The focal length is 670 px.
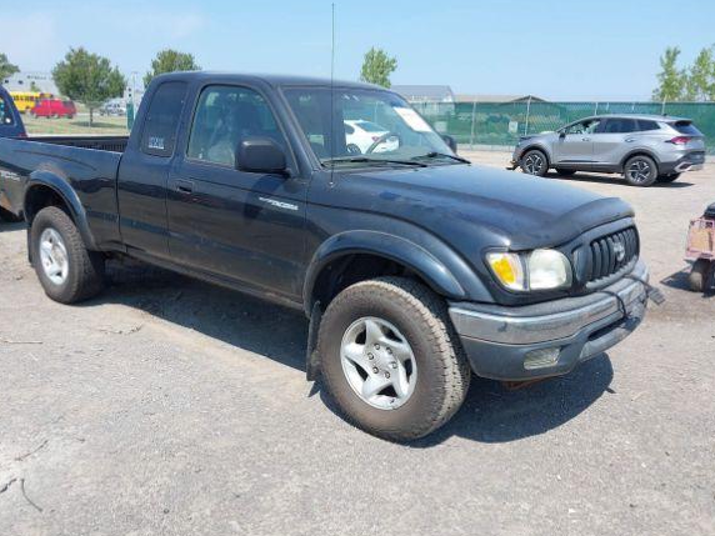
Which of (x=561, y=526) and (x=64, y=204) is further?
(x=64, y=204)

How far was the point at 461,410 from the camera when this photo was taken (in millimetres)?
3971

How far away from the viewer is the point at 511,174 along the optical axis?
446 cm

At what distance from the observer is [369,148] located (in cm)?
428

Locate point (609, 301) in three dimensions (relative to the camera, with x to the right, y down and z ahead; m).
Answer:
(1.31, 0.18, 3.49)

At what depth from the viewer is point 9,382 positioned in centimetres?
414

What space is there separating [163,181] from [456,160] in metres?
2.05

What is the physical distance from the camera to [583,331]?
3309 millimetres

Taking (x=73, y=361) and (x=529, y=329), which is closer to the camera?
(x=529, y=329)

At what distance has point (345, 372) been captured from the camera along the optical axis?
12.0 ft

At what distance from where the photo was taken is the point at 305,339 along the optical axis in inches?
201

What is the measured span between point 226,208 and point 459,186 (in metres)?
1.47

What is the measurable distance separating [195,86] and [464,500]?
10.5 feet

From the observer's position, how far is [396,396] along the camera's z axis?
3580 mm

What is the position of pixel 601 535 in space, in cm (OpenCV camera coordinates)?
(103, 113, 283)

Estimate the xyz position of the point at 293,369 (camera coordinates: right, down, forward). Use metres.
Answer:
(-0.44, 0.69, 4.53)

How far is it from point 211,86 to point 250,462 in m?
2.54

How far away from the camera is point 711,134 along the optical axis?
23854 millimetres

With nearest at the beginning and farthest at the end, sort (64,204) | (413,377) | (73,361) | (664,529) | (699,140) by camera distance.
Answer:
(664,529)
(413,377)
(73,361)
(64,204)
(699,140)

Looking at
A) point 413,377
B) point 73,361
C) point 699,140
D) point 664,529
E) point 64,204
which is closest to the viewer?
point 664,529

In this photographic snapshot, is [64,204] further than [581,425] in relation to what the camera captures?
Yes

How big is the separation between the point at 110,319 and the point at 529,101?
24154 mm

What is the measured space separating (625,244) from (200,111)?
112 inches
